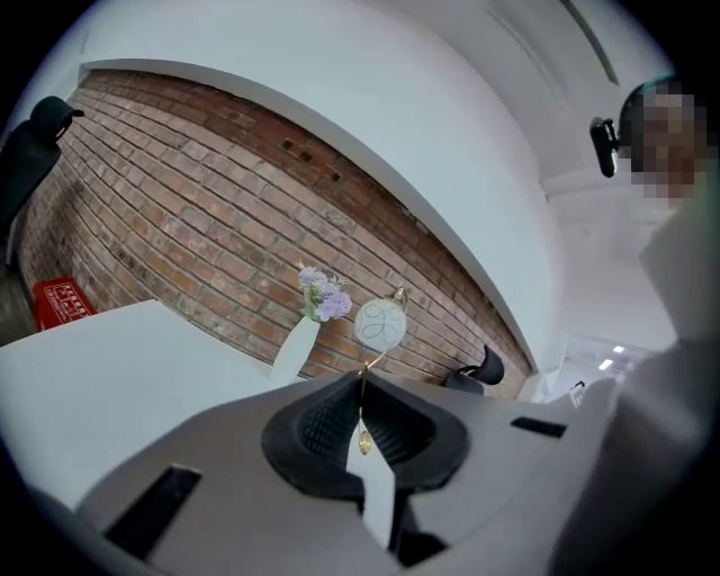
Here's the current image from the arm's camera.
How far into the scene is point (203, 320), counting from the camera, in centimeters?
Roughly 39.7 cm

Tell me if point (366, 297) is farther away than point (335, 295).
Yes

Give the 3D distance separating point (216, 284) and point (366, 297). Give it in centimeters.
Roughly 47.5 cm

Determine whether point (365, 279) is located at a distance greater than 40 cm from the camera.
Yes

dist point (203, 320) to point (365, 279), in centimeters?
Roughly 53.4 cm

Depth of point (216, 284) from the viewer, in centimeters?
Roughly 40.8 cm

